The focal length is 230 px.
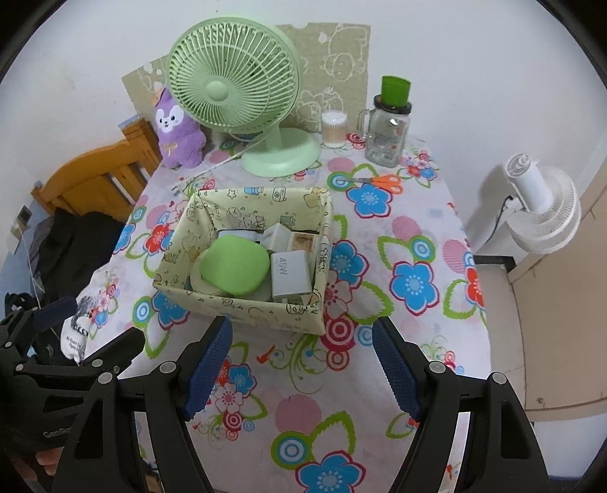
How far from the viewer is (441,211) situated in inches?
14.58

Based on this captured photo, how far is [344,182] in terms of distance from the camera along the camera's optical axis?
16.48 inches

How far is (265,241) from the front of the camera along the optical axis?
31.2 centimetres

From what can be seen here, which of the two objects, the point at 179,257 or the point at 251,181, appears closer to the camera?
the point at 179,257

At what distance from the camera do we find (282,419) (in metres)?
0.239

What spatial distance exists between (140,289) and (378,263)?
0.404m

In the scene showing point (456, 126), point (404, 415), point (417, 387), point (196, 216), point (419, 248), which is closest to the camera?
point (417, 387)

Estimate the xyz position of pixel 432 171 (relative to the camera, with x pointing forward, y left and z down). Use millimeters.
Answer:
(424, -284, -192)

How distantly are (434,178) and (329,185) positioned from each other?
0.231 metres

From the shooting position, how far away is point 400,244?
1.126 feet

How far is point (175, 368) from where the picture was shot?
7.0 centimetres

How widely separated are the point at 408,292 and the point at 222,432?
1.054 ft

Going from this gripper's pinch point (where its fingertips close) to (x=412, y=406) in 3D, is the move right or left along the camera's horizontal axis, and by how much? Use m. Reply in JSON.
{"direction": "right", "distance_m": 0.036}

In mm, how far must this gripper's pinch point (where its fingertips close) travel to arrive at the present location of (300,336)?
174

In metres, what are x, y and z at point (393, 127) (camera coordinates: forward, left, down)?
(0.349, -0.167, -0.240)

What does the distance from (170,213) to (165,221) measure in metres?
0.021

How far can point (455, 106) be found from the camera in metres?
0.386

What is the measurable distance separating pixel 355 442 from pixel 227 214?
35.5 cm

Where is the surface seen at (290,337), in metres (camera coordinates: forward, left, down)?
(0.292, 0.015, 0.102)

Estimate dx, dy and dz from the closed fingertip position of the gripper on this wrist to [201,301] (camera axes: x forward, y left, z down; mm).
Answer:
(98, 107, 8)

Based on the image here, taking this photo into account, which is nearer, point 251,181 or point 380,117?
point 380,117

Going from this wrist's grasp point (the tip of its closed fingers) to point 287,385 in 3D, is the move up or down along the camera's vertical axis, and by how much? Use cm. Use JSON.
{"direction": "down", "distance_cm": 12.1}

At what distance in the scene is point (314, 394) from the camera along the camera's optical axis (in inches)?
9.95

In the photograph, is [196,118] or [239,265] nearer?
[239,265]

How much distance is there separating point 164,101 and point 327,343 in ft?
1.950

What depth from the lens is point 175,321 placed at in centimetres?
31.2

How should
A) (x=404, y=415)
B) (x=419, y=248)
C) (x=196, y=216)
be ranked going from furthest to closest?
(x=419, y=248) → (x=196, y=216) → (x=404, y=415)
